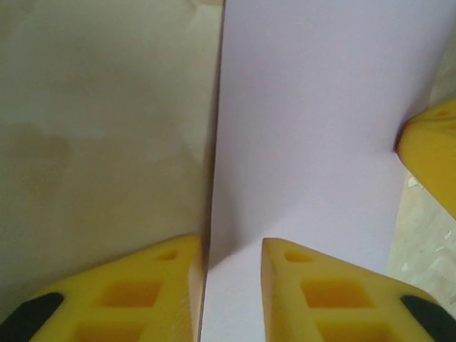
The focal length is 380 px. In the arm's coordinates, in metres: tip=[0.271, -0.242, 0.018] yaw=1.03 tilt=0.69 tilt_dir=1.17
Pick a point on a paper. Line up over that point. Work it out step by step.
Paper: at (342, 55)
Where the gripper would land: (218, 244)
Gap right in the image ≈ 0.042 m
Gap up in the image ≈ 0.044 m
Image right, in the arm's axes = (cos(yaw), sin(yaw)) = (cos(1.03), sin(1.03)) = (0.515, 0.857)
Image up, in the arm's axes = (-sin(yaw), cos(yaw)) = (-0.857, 0.515)
Move = gap right × image right + gap up × image up = 0.042 × (0.515, 0.857) + 0.044 × (-0.857, 0.515) = (-0.016, 0.059) m
New position = tip + move = (0.271, -0.242) + (-0.016, 0.059) = (0.255, -0.183) m
Length of the move = √((-0.016)² + 0.059²) = 0.061 m
Lined up before moving (within 0.02 m)? 0.061 ≥ 0.02, so no
